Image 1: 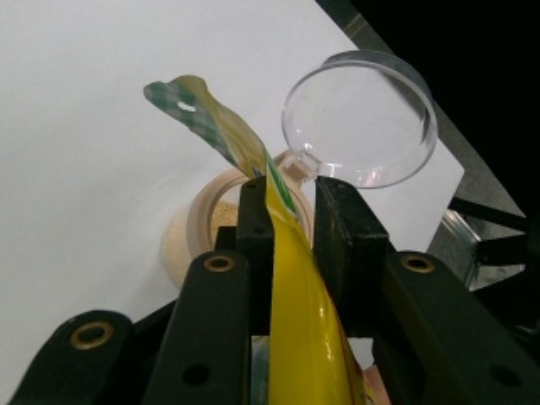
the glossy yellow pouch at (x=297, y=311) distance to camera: 75 mm
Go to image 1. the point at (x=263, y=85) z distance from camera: 355 mm
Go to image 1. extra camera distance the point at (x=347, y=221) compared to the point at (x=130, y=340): 24 mm
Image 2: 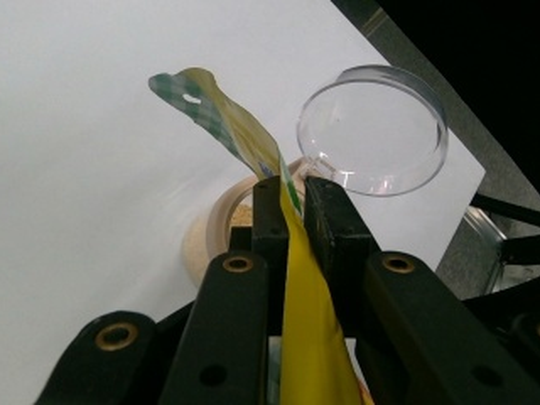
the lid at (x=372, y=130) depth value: 204 mm
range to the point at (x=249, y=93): 346 mm
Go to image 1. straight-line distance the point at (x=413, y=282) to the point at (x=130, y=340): 53 mm
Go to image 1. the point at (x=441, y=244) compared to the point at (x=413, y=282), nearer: the point at (x=413, y=282)
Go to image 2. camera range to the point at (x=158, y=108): 305 mm
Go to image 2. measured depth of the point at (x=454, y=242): 1377 mm
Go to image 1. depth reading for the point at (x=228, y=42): 347 mm
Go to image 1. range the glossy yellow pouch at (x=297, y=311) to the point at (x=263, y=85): 311 mm
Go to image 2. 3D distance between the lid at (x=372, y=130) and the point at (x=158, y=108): 186 mm
